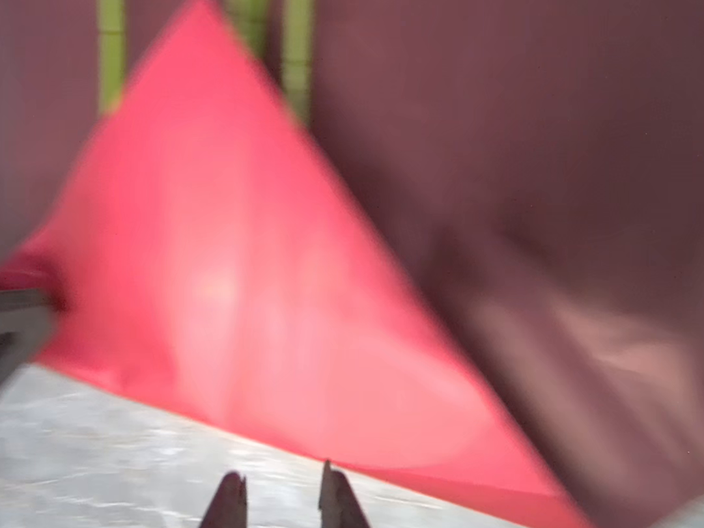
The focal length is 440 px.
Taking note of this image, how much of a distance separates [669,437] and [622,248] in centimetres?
6.2

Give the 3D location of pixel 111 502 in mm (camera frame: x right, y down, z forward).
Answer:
(-124, 115, 211)

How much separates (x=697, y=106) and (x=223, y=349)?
183mm

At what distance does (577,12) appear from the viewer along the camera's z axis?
153 mm

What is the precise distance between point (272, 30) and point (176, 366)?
0.14 meters

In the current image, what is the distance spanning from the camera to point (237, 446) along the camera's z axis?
0.20 m

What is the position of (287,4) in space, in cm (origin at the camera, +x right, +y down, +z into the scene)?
(-2.6, -9.3, 16.3)

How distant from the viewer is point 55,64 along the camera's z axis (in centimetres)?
18.0

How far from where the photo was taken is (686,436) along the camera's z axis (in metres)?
0.17

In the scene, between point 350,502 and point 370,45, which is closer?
point 350,502

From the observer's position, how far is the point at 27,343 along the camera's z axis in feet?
0.56

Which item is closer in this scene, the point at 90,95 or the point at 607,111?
the point at 607,111

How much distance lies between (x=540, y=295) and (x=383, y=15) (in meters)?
0.11

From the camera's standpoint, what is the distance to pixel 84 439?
20.9 cm

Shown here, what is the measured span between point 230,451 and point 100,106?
6.21 inches

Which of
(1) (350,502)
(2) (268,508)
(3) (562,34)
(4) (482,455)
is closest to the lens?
(1) (350,502)

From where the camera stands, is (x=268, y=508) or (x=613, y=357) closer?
(x=613, y=357)

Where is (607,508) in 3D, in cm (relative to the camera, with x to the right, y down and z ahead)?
(8.8, 8.1, 17.7)

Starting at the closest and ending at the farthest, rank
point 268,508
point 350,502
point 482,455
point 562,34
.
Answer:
point 350,502 < point 562,34 < point 482,455 < point 268,508

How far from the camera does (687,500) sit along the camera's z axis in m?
0.17

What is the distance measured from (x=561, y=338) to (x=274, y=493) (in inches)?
5.18

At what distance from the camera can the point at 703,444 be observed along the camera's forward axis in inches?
6.66

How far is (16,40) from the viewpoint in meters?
0.18
